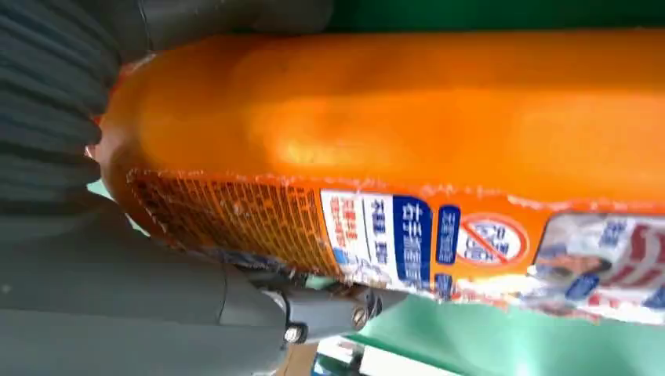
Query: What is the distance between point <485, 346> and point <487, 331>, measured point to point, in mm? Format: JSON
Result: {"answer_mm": 59}
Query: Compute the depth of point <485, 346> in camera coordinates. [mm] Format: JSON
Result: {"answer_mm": 397}
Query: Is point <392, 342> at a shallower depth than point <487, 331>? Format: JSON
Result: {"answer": false}
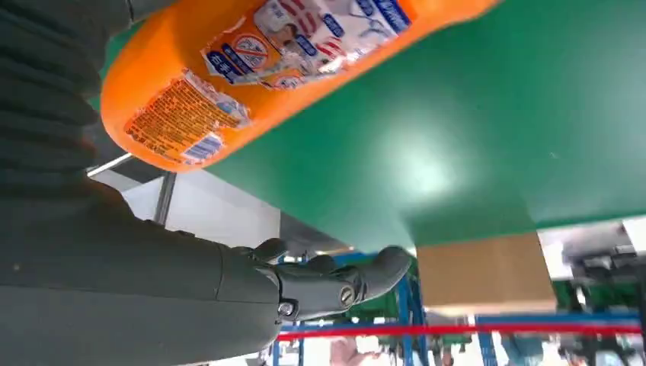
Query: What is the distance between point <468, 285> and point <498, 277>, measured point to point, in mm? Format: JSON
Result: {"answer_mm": 50}
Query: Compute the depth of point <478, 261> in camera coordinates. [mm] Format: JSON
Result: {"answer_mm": 585}
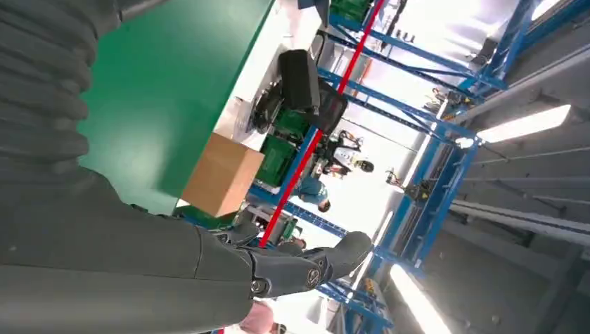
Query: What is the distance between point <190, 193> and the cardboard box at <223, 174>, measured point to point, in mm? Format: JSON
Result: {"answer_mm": 111}
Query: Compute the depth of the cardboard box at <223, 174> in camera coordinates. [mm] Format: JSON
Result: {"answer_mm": 842}
